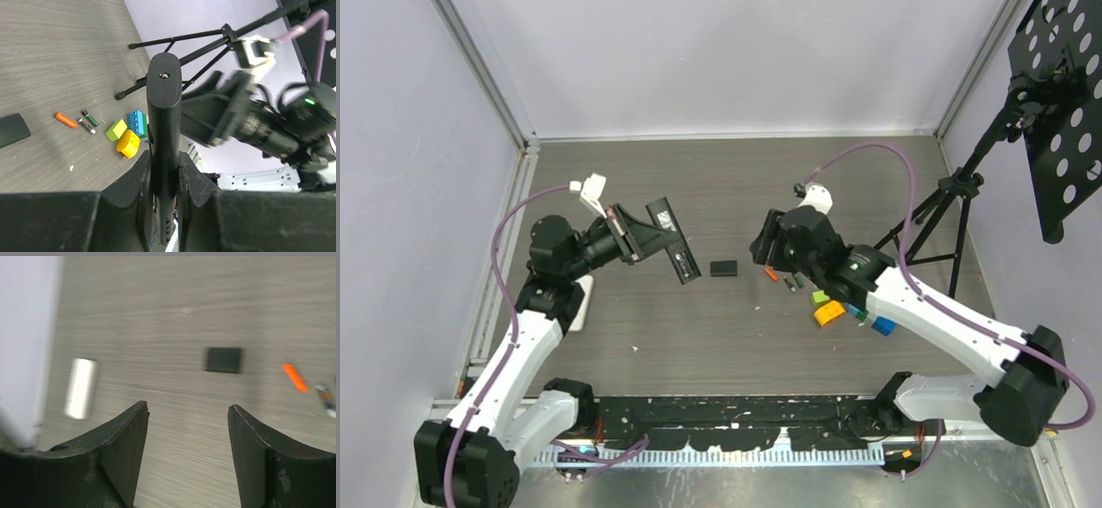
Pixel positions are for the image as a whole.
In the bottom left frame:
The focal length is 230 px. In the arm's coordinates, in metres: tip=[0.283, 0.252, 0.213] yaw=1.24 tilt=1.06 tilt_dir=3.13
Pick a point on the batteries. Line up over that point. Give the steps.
Batteries: at (327, 400)
Going straight down, the gripper lands at: (259, 406)
Error right in the picture ≈ 0.087 m
Error up in the picture ≈ 0.009 m
Picture right, in the arm's axes = (cos(yaw), sin(yaw)) = (cos(1.24), sin(1.24)) = (0.325, 0.946)
Picture up, in the arm's axes = (-sin(yaw), cos(yaw)) = (-0.946, 0.325)
Move = error right × picture right + error up × picture up = 0.087 × (0.325, 0.946) + 0.009 × (-0.946, 0.325) = (0.020, 0.085) m
New position = tip + move = (0.283, 0.252) + (0.020, 0.085) = (0.303, 0.337) m
Length of the move = √(0.020² + 0.085²) = 0.087 m
Lined up to begin with (within 0.02 m)? 0.087 ≥ 0.02, so no
